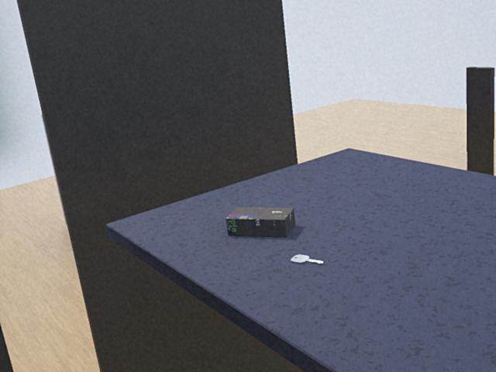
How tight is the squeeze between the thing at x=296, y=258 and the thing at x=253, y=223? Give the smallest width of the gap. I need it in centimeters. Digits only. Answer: 8.1
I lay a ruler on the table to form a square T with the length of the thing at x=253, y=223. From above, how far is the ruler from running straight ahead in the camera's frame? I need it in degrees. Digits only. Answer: 20
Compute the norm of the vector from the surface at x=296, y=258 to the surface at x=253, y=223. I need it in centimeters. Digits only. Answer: 13.1
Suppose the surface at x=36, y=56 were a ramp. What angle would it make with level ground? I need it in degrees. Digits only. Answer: 89
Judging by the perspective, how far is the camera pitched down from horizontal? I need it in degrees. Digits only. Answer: 17
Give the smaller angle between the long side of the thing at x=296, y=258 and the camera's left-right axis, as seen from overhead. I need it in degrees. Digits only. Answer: 35
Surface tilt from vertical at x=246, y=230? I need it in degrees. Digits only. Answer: 0
